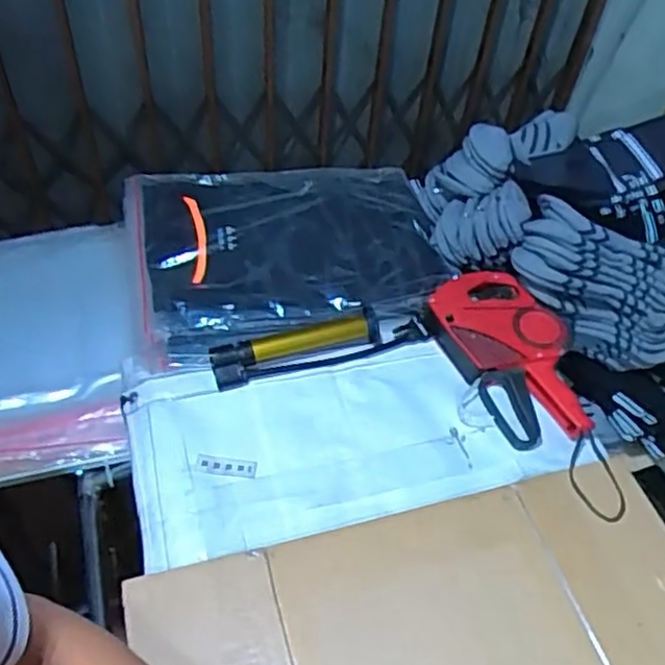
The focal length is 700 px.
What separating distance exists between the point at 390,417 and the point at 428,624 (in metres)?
0.224

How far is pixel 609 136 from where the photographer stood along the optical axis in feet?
3.532

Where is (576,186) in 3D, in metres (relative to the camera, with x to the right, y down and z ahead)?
(0.363, -0.217, 1.042)

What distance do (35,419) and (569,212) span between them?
670 mm

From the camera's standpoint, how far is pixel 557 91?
2.142 m

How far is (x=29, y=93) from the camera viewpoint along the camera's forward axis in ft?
5.108

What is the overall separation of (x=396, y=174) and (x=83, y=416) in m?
0.527

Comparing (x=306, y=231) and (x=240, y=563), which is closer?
(x=240, y=563)

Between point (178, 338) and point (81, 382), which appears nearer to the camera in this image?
point (178, 338)

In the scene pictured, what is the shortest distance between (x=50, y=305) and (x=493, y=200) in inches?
24.93

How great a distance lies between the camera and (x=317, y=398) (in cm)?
77.0

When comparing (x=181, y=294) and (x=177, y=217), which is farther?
(x=177, y=217)

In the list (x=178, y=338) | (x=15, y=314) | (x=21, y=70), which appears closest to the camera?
(x=178, y=338)

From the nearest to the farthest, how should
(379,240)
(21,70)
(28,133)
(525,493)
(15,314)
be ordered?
(525,493)
(379,240)
(15,314)
(21,70)
(28,133)

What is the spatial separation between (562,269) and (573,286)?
0.083 ft

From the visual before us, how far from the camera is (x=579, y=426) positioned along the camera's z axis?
744 mm

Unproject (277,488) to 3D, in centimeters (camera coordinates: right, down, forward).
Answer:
(-5.4, 15.3, 69.0)

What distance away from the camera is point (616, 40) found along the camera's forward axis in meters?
1.883

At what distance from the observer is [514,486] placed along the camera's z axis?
0.695 m

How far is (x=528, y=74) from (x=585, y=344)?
1556mm

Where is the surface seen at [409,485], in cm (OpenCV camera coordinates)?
(7.7, 15.3, 70.4)

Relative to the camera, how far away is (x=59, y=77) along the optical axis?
1.540 metres

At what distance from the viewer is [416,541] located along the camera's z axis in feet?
2.167
